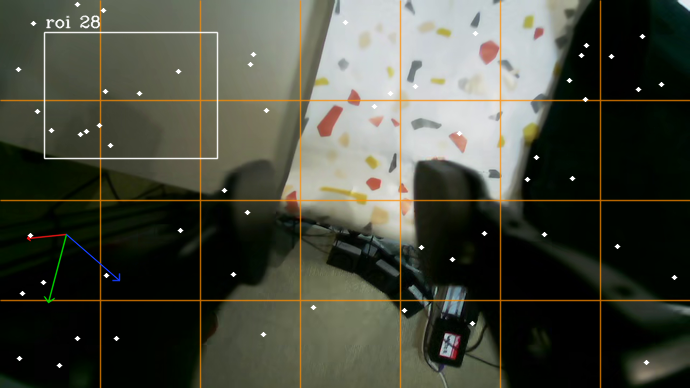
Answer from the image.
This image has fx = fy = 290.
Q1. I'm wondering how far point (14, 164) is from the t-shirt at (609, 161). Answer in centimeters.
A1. Around 134.2 centimeters, point to point.

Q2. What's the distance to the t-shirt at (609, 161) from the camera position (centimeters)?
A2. I'd estimate 19.6 centimeters.

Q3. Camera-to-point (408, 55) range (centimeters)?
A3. Approximately 18.7 centimeters.

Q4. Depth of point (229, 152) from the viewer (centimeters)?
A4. It's roughly 18.6 centimeters from the lens.

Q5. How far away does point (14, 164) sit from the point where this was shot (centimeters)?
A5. It's roughly 84.7 centimeters from the lens.

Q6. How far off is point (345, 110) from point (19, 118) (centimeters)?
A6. About 20.2 centimeters, straight-line.

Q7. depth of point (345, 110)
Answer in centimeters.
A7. 18.4 centimeters.

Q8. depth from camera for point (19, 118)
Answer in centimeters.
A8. Estimated at 17.6 centimeters.

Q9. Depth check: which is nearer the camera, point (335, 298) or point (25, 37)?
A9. The nearer one is point (25, 37).

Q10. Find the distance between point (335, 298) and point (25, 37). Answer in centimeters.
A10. They're about 95.5 centimeters apart.

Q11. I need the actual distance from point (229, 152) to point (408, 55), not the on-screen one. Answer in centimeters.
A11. My estimate is 13.0 centimeters.

